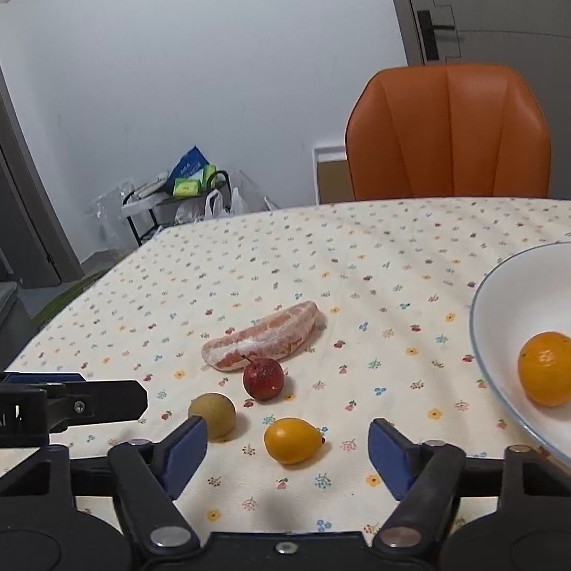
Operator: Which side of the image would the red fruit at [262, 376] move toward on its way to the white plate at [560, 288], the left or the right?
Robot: right
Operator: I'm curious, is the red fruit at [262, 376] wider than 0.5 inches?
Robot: Yes.
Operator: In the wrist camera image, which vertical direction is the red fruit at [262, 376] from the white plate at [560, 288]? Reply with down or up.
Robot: down
